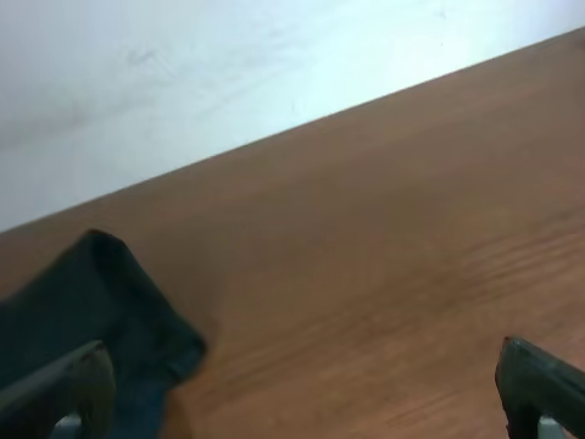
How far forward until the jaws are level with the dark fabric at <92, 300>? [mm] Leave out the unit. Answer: 193
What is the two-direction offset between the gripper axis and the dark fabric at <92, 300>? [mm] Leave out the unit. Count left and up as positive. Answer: [179, -132]
